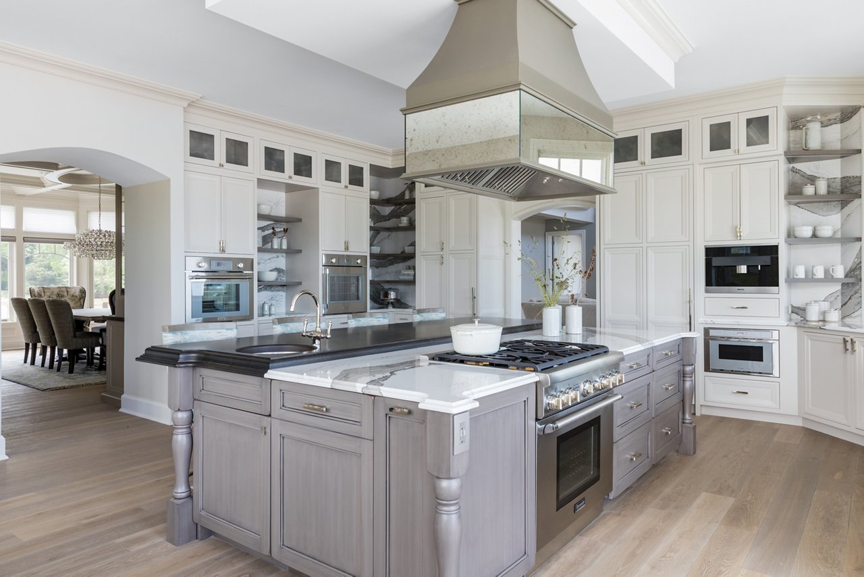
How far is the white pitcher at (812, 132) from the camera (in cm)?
470.3
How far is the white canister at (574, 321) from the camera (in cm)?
361.7
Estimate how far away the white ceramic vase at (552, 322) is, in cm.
353.1
